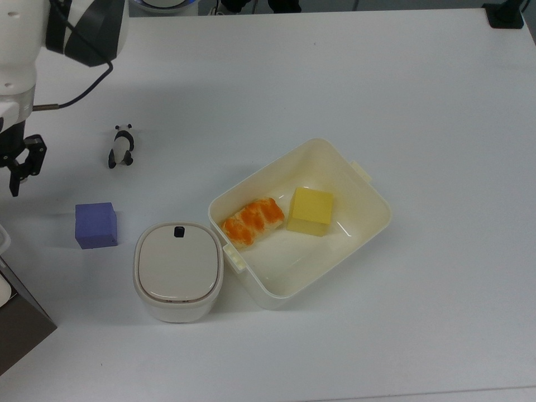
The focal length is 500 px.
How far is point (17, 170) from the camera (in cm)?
70.3
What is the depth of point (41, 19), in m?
0.529
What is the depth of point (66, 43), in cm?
60.0
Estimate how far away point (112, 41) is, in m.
0.603
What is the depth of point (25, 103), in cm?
59.1
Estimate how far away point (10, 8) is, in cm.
49.0
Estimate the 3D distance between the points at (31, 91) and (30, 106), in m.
0.026
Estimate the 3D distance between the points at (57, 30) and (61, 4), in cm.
3.0
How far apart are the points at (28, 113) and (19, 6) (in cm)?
14.9
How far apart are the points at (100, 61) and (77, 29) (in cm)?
5.2
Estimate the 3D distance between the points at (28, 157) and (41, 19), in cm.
25.2
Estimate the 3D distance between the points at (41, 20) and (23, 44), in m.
0.033
